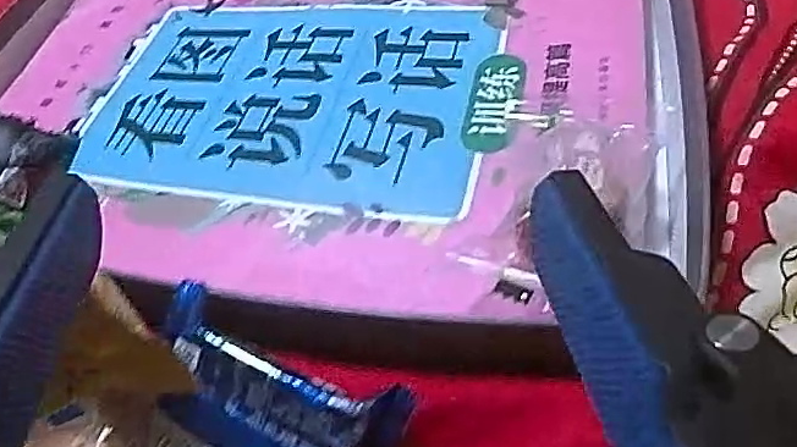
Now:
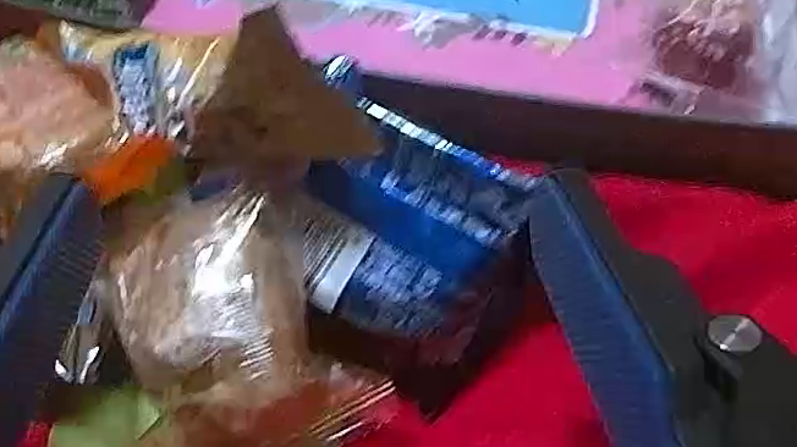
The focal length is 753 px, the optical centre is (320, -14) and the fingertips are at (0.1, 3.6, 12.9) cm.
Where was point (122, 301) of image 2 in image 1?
out of view
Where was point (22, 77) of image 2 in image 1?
out of view
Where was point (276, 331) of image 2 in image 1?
out of view
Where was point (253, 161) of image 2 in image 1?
[100, 394]
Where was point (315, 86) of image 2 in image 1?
[133, 338]
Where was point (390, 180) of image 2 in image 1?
[231, 404]
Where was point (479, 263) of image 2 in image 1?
out of view
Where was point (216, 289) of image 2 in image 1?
out of view
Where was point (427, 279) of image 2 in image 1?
out of view
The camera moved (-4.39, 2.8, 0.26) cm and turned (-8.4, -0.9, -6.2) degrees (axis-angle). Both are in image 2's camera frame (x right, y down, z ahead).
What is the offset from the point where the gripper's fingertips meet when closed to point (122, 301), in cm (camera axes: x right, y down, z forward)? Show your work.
Same point in image 1: out of view, so can't triangulate
Depth ~ 14.9 cm
Right of the camera ~ -4.3 cm
Down from the camera ~ 6.8 cm
From the fingertips = (right, down, depth) - fingertips = (-4.3, 6.8, 14.9) - (0.1, 3.6, 12.9) = (-4.4, 3.2, 2.0) cm
Between the fingers? no
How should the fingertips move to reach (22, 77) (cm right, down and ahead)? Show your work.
Same point in image 1: out of view, so can't triangulate
Depth ~ 20.3 cm
Right of the camera ~ -8.5 cm
Down from the camera ~ 2.6 cm
From the fingertips = (right, down, depth) - fingertips = (-8.5, 2.6, 20.3) - (0.1, 3.6, 12.9) = (-8.6, -1.0, 7.4) cm
Between the fingers? no
